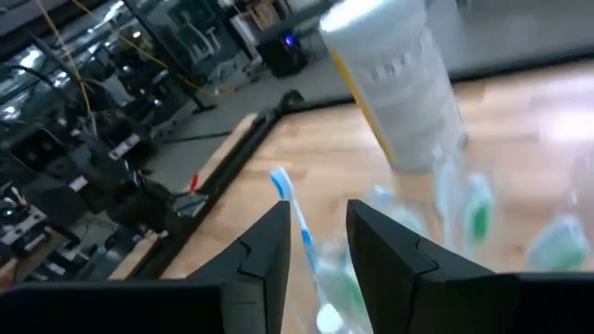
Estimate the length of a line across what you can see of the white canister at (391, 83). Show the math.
Actual size ≈ 10.0 cm
Edge pixels: (354, 96), (443, 66)
Size in pixels = sqrt((443 - 354)^2 + (96 - 66)^2) = 94 px
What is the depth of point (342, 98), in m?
0.632
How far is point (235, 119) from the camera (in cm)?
356.9
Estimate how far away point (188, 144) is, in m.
3.822
